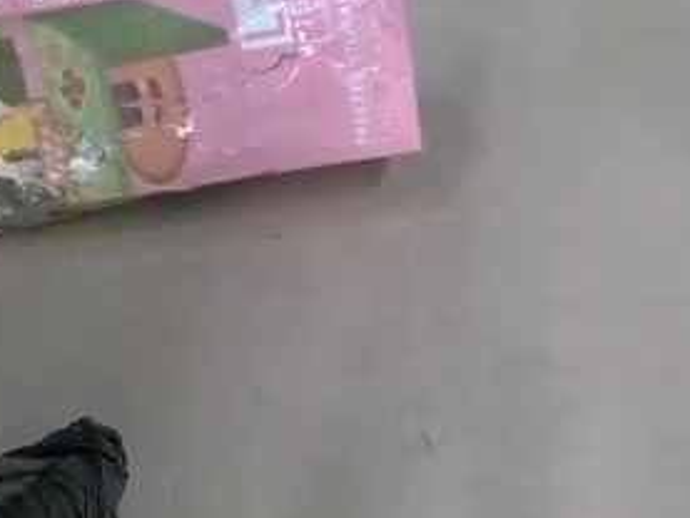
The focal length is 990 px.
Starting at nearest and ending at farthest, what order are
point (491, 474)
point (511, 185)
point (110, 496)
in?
point (110, 496) → point (491, 474) → point (511, 185)

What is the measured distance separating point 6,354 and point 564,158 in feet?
0.563

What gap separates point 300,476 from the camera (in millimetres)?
221

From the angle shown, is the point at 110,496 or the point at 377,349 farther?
the point at 377,349

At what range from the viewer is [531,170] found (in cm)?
30.1

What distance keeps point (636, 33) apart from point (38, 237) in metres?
0.217

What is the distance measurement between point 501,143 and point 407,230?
5.1cm

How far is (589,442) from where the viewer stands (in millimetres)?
226

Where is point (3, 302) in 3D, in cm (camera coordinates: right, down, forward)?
(-9.3, 1.2, 26.9)

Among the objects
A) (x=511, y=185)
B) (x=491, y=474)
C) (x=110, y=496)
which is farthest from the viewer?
(x=511, y=185)

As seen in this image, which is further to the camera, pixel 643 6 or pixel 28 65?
pixel 643 6

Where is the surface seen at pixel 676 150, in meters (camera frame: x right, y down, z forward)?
(0.101, -0.032, 0.306)

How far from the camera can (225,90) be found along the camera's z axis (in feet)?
0.919

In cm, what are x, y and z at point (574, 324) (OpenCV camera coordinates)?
(5.9, 1.7, 25.4)

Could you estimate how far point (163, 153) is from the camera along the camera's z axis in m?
0.281

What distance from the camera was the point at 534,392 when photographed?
0.238 m

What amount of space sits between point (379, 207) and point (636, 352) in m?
0.085

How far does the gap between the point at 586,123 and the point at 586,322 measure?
8.9cm

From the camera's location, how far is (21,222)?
0.284m

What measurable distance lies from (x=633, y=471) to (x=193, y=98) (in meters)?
0.154

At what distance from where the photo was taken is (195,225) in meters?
0.293

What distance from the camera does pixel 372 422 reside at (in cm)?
23.3
